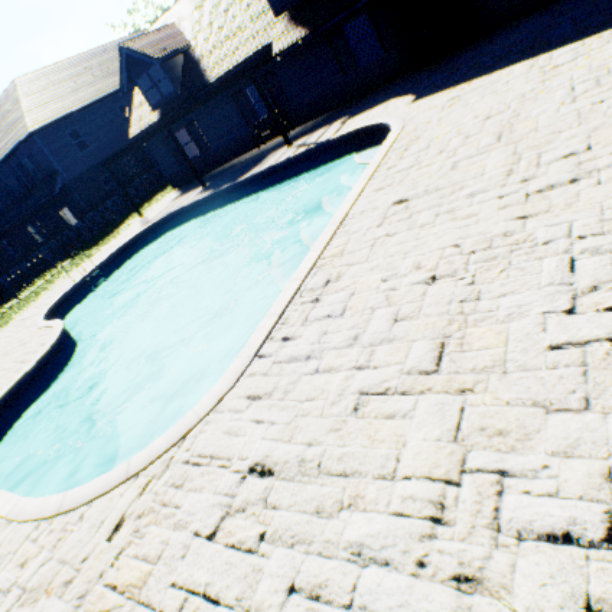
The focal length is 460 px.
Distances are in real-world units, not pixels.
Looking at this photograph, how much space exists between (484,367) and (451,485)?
1101mm

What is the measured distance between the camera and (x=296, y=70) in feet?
59.8

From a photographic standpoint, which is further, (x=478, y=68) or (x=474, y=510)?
(x=478, y=68)

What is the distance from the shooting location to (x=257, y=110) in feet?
65.7

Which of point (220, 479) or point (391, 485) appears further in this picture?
point (220, 479)

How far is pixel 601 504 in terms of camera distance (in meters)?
2.78

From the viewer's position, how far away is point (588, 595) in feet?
8.13

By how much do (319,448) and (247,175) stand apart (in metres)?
14.0

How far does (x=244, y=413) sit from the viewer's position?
16.3ft

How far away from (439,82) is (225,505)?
1280cm

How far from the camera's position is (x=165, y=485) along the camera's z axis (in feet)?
15.1

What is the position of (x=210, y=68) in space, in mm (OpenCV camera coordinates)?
(-4356, -10635, 19878)

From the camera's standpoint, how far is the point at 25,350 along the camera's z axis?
40.2 feet

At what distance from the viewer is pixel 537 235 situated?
5.08 metres

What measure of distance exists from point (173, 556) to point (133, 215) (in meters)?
23.2

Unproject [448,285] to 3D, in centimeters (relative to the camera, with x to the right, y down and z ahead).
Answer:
(147, -23, 512)

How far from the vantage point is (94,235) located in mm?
25387

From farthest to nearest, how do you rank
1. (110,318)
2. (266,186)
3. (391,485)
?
(110,318)
(266,186)
(391,485)

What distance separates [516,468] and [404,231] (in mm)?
4070

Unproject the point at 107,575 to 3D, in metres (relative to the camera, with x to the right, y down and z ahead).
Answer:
(-1.77, 2.38, 4.00)

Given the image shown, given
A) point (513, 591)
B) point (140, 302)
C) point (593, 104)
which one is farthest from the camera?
point (140, 302)

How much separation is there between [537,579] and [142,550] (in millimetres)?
3105

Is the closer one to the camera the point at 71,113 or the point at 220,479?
the point at 220,479
